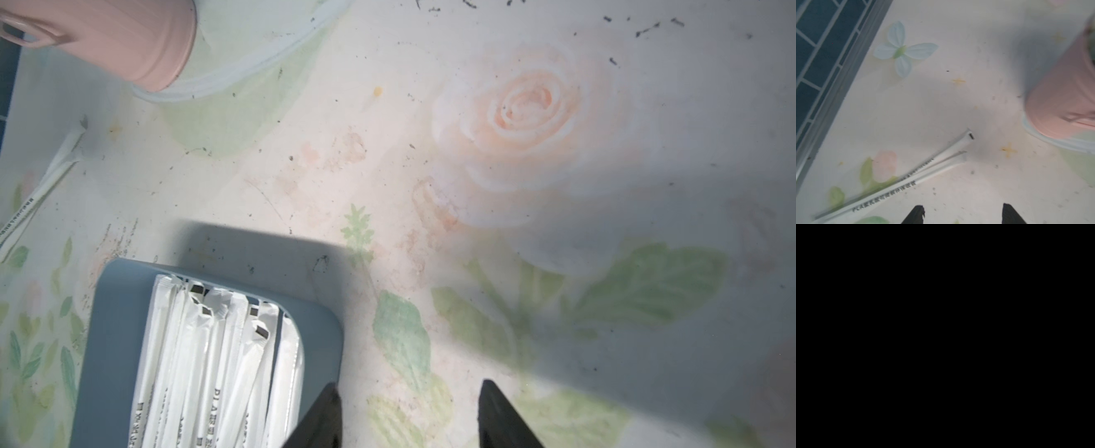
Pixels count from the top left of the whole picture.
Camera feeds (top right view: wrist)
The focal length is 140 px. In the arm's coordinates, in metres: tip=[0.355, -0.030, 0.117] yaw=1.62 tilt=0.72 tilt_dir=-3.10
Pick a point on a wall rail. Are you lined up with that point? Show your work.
Wall rail: at (825, 100)
Where the gripper would land if lowered vertically: (962, 185)
Gap right in the picture ≈ -0.248 m
Gap up in the picture ≈ 0.136 m
Picture right, in the arm's axes = (cos(yaw), sin(yaw)) = (cos(1.62), sin(1.62)) = (-0.049, 0.999)
Picture up, in the arm's axes = (-sin(yaw), cos(yaw)) = (-0.999, -0.049)
Move = gap right × picture right + gap up × picture up = -0.248 × (-0.049, 0.999) + 0.136 × (-0.999, -0.049) = (-0.124, -0.254) m
New position = tip + move = (0.355, -0.030) + (-0.124, -0.254) = (0.231, -0.284) m
Length of the move = √((-0.124)² + (-0.254)²) = 0.283 m
Lined up (within 0.02 m)? 0.283 ≥ 0.02, so no
